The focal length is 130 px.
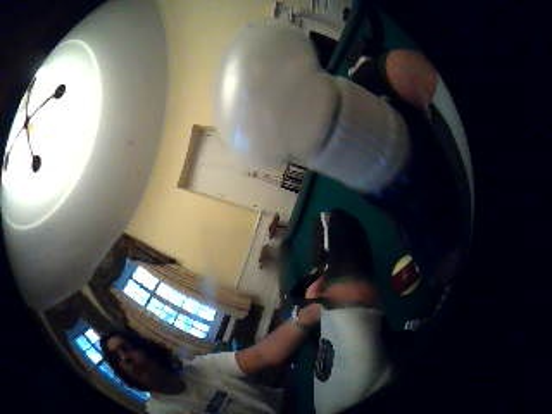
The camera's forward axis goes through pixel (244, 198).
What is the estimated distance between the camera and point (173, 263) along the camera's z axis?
2.199m

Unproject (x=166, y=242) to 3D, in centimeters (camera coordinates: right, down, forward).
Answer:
(-158.7, 90.2, 238.0)

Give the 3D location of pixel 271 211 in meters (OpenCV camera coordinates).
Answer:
(0.506, 0.252, 2.493)

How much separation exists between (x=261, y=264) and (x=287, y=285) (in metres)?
1.919

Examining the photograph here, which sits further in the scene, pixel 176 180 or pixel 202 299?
pixel 176 180

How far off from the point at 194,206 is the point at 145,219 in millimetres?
1270

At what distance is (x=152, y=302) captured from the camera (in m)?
1.986

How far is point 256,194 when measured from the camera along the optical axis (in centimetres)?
257.9

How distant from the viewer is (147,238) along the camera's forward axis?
94.94 inches

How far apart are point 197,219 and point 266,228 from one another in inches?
52.21

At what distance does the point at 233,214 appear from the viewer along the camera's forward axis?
8.167 ft

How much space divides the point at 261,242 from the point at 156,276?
2002 mm

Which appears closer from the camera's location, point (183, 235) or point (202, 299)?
point (202, 299)

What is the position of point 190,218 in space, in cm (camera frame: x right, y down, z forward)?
(-107.2, 40.1, 251.1)

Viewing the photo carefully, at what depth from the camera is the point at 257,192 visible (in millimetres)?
2581

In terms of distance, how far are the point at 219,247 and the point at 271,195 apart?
137.6 centimetres

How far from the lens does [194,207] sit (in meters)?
2.562

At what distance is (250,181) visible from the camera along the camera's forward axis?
2621 mm

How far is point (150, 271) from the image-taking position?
1.879 meters

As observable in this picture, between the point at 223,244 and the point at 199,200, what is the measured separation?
0.974 m
